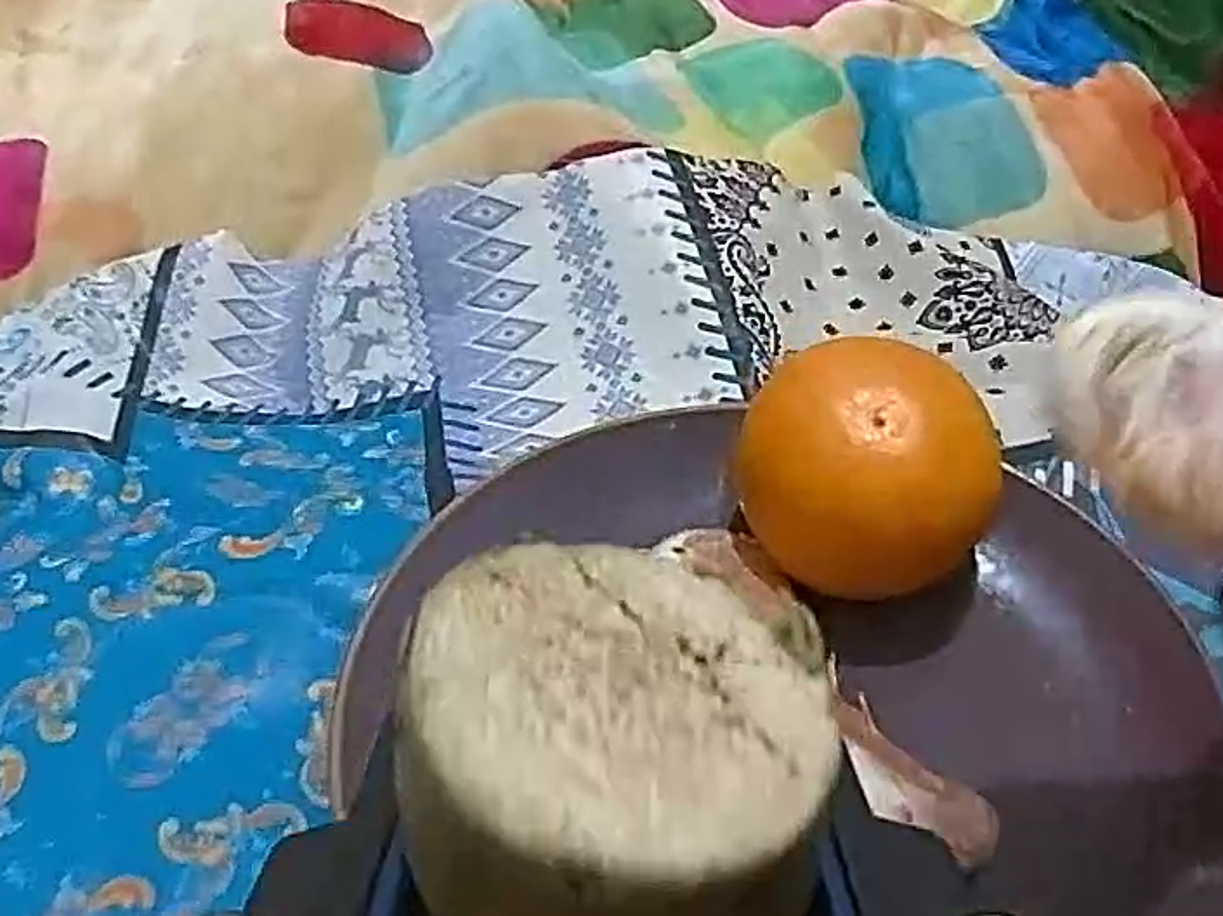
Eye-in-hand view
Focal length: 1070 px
<question>Pushing it away from the image centre, which direction does the orange at (866, 451) go: left or right? Answer in JSON.</question>
<answer>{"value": "right"}</answer>
<question>The orange at (866, 451) gets reached by a sideways scan starting at the image centre if the scan goes which way, right or left? Answer in JSON.</question>
<answer>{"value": "right"}</answer>
